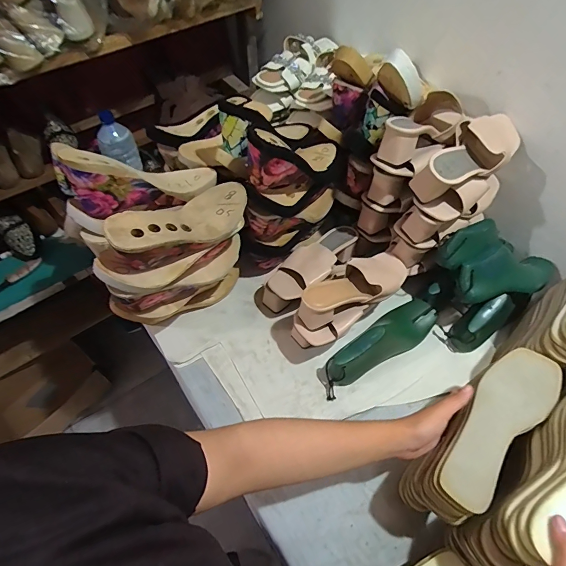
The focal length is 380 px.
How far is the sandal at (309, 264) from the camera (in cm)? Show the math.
Opposite edges: (262, 301), (355, 231)
True size ≈ 23.7 cm
Size in the image = √((355 - 262)² + (301 - 231)²) = 116 px
Depth = focal length × true size / size in the image = 380 × 23.7 / 116 = 77.6 cm
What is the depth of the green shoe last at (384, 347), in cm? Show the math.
Opposite edges: (325, 379), (435, 308)
True size ≈ 23.9 cm
Size in the image = √((435 - 325)² + (379 - 308)²) = 131 px
Depth = focal length × true size / size in the image = 380 × 23.9 / 131 = 69.3 cm
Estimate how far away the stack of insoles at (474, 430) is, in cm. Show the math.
Opposite edges: (538, 353), (434, 513)
True size ≈ 25.0 cm
Size in the image = √((538 - 434)² + (513 - 353)²) = 191 px
Depth = focal length × true size / size in the image = 380 × 25.0 / 191 = 49.7 cm
